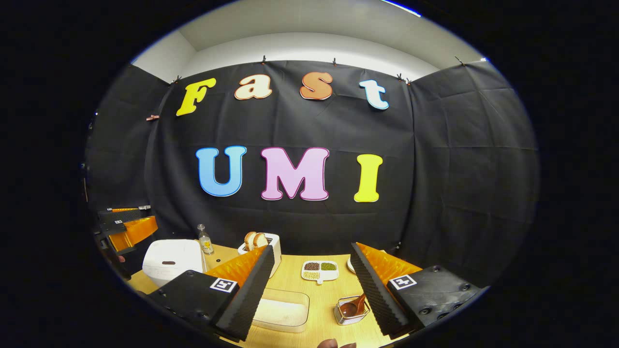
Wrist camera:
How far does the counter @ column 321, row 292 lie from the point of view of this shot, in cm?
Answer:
about 41.3 cm
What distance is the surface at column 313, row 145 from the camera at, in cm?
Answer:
about 80.9 cm
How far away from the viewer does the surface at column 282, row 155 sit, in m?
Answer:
about 0.803 m
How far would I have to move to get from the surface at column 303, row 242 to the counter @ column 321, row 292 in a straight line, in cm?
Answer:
about 41.5 cm
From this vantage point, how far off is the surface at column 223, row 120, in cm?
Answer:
about 76.0 cm
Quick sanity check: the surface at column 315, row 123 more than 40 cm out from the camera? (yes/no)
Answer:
yes
